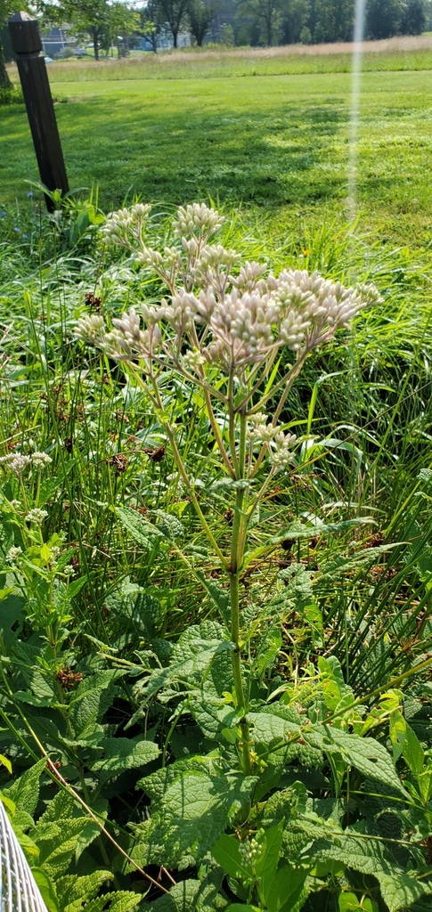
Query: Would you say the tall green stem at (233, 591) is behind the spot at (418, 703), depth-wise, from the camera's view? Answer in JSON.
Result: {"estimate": false}
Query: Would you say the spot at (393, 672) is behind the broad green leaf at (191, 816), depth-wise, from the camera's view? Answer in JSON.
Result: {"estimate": true}
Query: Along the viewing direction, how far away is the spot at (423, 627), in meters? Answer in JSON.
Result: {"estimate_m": 0.820}
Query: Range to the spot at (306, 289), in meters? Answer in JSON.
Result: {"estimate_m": 0.667}
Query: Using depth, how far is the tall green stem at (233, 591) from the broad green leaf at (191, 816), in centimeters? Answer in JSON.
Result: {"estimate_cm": 16.8}
